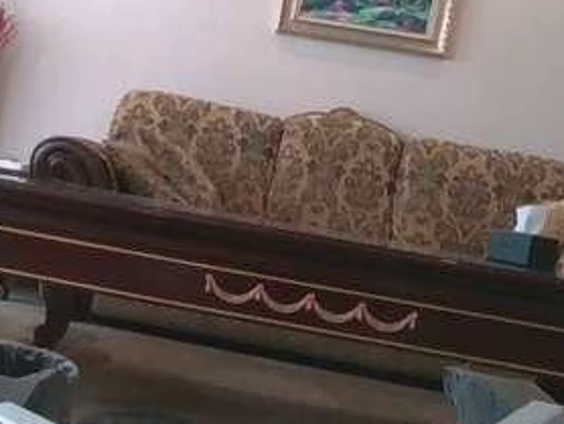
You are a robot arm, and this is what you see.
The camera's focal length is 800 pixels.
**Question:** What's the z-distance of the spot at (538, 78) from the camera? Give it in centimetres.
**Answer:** 372 cm

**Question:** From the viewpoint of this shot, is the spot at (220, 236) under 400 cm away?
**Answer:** yep

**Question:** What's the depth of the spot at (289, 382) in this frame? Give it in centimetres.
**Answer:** 255 cm

